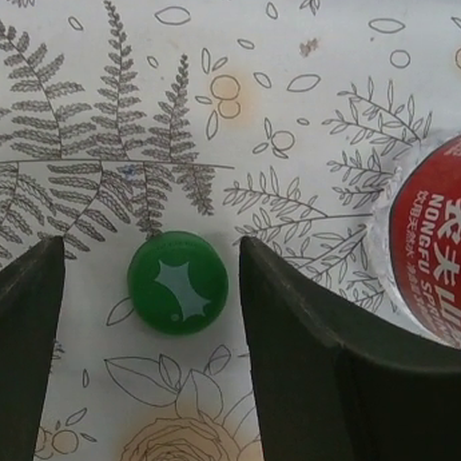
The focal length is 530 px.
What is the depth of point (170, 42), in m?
0.160
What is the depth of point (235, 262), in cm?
16.5
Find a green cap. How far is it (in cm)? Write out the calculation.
Position in the image: (177, 271)
Opposite edges: (177, 231), (177, 333)
Size in the image = 333 − 231 = 102 px
True size ≈ 3.0 cm
Depth = focal length × true size / size in the image = 530 × 3.0 / 102 = 15.6 cm
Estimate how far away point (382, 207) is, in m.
0.154
